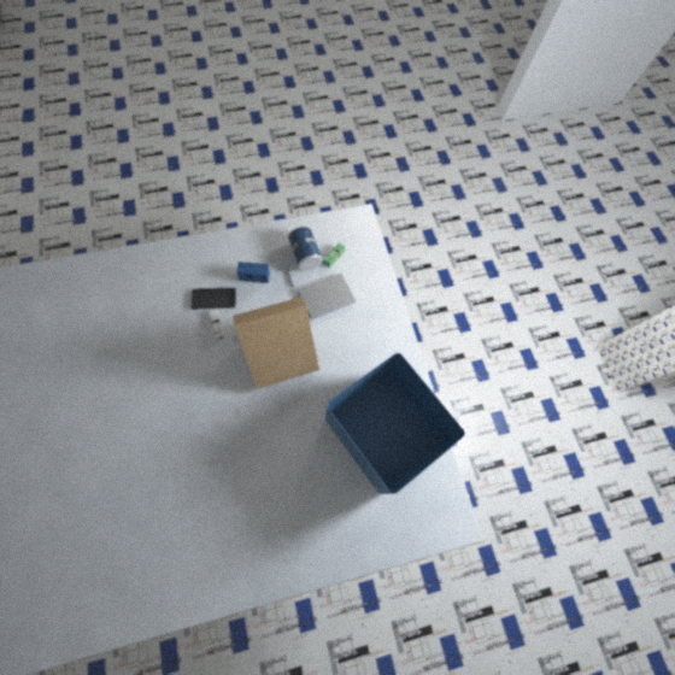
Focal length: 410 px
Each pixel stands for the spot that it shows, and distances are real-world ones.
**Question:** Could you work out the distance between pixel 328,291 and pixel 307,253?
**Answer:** 12.0cm

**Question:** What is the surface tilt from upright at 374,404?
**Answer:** 90 deg

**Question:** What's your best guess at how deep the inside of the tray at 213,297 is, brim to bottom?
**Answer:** 0.8cm

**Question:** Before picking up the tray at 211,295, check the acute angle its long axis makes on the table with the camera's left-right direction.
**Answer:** 4 deg

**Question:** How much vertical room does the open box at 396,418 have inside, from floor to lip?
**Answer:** 17.2cm

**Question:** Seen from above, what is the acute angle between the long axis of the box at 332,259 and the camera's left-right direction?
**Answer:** 52 deg

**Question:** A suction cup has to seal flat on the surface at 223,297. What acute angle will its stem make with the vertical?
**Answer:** 0 deg

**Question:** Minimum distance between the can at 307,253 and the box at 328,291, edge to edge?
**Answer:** 4.8cm

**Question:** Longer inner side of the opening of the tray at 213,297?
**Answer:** 11.5cm

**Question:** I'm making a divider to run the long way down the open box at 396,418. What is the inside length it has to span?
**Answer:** 23.7cm

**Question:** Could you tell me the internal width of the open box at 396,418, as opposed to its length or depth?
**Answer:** 21.2cm

